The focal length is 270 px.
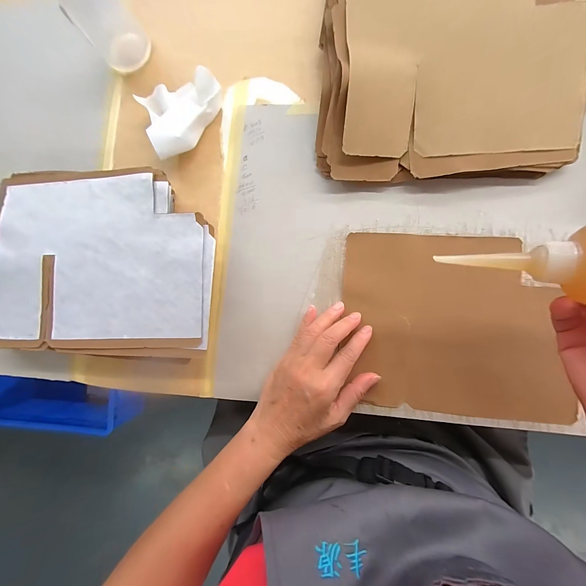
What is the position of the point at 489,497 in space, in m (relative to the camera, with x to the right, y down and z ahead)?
(0.216, 0.224, 0.294)

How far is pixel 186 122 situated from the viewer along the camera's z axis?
311 millimetres

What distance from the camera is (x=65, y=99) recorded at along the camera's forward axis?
1.254ft

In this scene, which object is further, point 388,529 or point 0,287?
point 0,287

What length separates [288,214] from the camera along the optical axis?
32.2cm

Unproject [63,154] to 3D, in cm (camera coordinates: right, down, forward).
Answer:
(-32.1, -19.4, 37.4)

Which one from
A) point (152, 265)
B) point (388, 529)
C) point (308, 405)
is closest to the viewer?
point (388, 529)

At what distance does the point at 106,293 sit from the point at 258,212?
0.614 feet

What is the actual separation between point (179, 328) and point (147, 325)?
0.034 m

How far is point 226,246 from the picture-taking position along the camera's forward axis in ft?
1.054

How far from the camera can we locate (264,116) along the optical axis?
331 millimetres

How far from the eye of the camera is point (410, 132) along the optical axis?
0.292 m

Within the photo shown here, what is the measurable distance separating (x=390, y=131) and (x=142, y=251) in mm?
295

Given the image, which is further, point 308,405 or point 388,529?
point 308,405

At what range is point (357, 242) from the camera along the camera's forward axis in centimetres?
31.1

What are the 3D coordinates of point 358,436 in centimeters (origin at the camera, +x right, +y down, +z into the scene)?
(8.2, 17.9, 33.5)

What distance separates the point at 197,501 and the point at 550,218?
0.469 meters

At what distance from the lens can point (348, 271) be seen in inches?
12.23

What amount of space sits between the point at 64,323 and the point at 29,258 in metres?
0.080

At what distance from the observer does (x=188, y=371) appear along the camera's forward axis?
31.3 cm

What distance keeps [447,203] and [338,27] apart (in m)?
0.220

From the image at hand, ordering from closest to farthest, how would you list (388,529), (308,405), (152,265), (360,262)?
(388,529) < (308,405) < (152,265) < (360,262)

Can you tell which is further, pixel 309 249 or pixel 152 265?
pixel 309 249
